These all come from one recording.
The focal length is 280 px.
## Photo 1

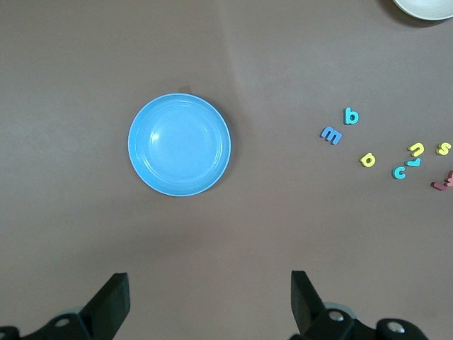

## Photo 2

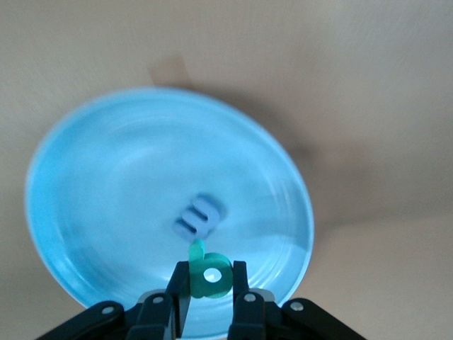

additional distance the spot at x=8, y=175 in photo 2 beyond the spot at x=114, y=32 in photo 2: 4 centimeters
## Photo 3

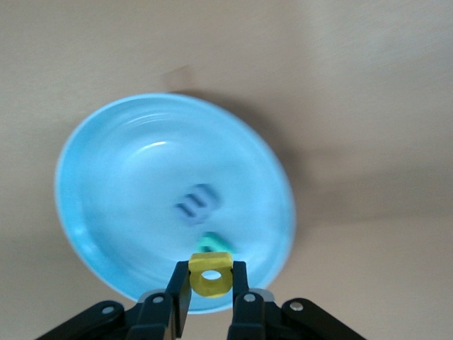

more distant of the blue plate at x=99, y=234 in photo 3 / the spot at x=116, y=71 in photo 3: The blue plate at x=99, y=234 in photo 3
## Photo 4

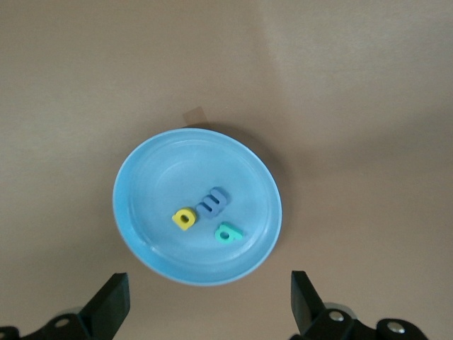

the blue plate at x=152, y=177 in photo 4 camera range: 33 centimeters
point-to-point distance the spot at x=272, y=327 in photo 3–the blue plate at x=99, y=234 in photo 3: 20 centimeters
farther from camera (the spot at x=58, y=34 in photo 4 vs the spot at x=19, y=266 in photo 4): The spot at x=19, y=266 in photo 4
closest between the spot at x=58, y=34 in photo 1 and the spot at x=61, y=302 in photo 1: The spot at x=58, y=34 in photo 1
